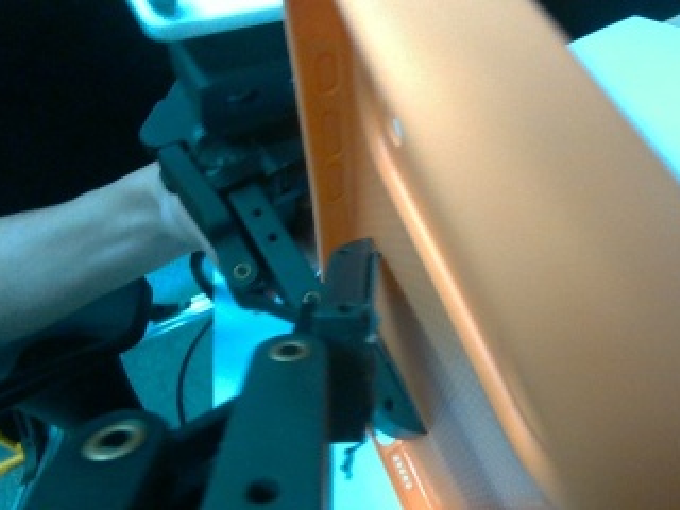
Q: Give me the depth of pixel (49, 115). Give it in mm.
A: 495 mm
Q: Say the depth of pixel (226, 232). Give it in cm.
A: 14.5 cm
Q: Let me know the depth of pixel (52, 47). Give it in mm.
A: 461 mm
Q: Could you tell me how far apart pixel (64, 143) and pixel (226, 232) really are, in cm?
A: 46.5 cm
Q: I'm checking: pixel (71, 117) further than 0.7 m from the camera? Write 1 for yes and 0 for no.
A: 0
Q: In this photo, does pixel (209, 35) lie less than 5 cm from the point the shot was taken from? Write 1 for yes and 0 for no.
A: 0
